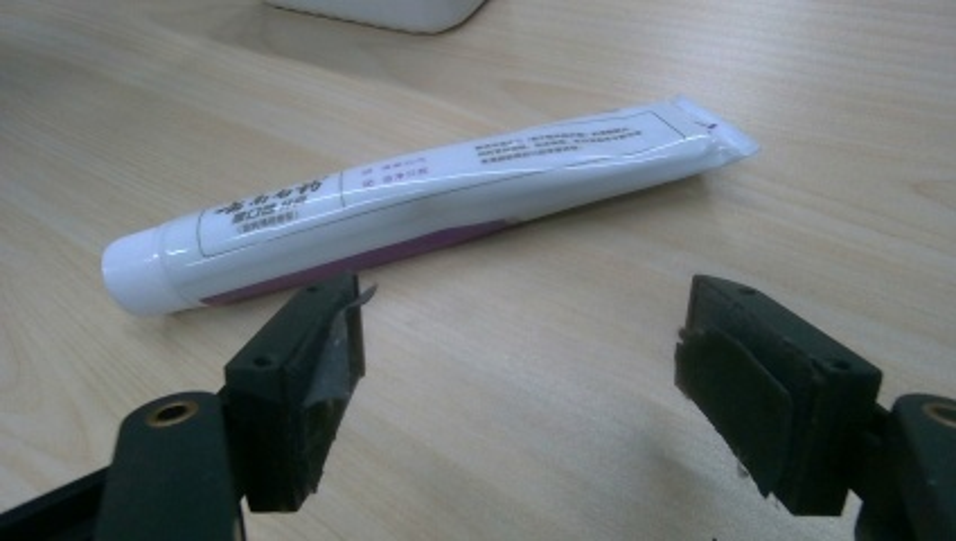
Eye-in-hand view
Input: Tell me the width of the white toothpaste tube at x=388, y=208 in the real world. [inches] Digits only.
Output: 1.2
Input: Whats the length of the white toothpaste tube at x=388, y=208
[inches] Digits only.
Output: 7.8
